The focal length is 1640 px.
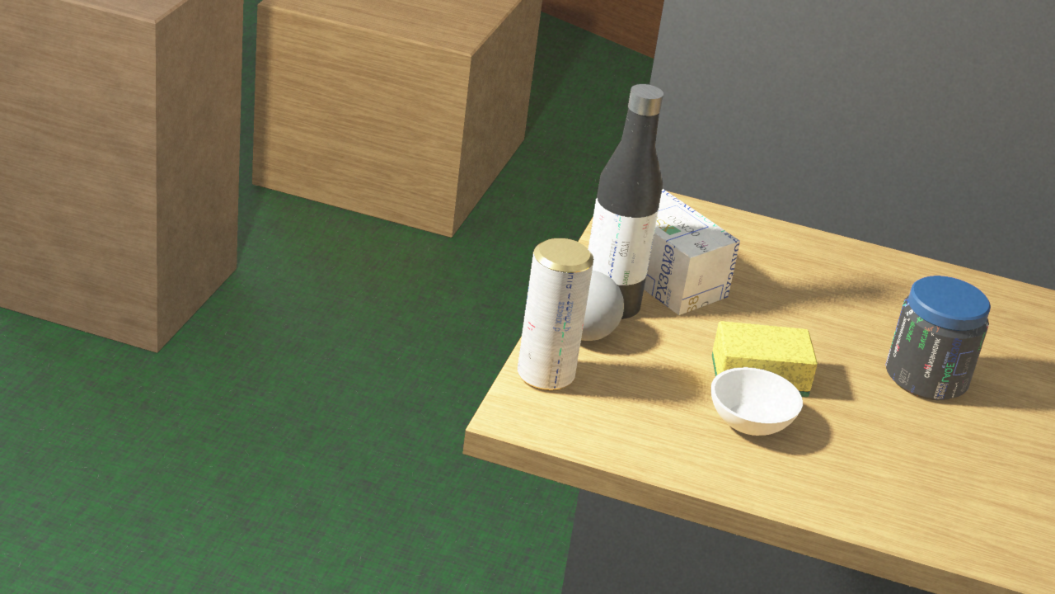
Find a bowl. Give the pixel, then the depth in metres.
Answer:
(755, 400), 1.502 metres

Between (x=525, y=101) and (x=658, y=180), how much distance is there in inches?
92.50

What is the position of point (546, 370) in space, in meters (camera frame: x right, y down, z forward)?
(0.017, 0.065, 1.471)

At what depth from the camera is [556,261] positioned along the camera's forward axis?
1419mm

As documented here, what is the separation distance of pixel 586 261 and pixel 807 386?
0.254 metres

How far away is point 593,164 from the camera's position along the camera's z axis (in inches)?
153.09

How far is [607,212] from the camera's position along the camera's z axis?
154.4 centimetres

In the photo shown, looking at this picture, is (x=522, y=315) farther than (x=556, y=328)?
Yes

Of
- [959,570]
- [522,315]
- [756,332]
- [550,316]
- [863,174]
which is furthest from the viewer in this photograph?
[522,315]

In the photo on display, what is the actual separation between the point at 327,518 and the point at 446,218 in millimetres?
954

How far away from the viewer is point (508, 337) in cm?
324.3

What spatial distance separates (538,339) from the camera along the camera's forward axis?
145.7cm

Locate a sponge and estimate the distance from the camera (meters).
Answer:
(766, 351), 1.510 meters

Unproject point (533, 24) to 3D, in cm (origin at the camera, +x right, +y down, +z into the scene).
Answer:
(1.4, -61.8, 373.3)

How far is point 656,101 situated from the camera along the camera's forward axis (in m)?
1.491

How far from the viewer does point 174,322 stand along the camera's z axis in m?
3.095

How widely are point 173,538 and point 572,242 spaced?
4.643ft

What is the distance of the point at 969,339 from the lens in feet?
4.942

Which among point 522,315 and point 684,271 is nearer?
point 684,271
